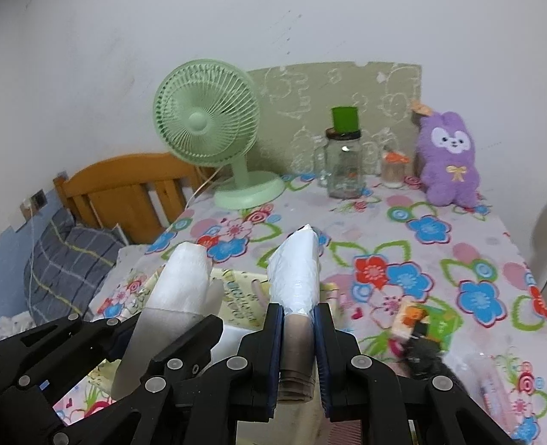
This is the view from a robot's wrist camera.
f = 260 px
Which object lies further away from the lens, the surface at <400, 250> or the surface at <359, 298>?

the surface at <400, 250>

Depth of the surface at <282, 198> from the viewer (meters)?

about 0.587 m

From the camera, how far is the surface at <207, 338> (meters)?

about 0.119 m

